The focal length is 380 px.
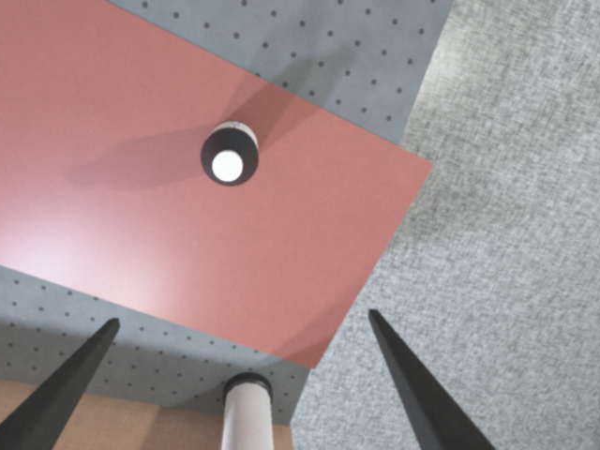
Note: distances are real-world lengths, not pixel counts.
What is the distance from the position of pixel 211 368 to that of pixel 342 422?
1170 mm

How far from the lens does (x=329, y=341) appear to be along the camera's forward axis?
2.254 feet

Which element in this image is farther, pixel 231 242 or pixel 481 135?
pixel 481 135

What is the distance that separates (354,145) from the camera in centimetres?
57.5

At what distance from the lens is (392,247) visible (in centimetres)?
138.7

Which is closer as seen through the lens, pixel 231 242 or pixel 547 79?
pixel 231 242

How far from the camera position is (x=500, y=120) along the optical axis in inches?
50.41

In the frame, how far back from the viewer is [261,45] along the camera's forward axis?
0.514 metres

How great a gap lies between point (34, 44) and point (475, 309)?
1565 mm

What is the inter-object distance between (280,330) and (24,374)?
444 millimetres

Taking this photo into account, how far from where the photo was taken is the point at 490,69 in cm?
122.2

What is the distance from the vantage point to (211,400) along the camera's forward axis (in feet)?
2.300

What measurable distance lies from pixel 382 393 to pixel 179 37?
1.541 metres

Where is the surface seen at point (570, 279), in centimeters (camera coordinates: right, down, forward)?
(103.8, 21.1, 152.9)

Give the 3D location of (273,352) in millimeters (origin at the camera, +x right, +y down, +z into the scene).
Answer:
(-48, 225, 680)

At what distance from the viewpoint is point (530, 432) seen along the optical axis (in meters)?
1.789
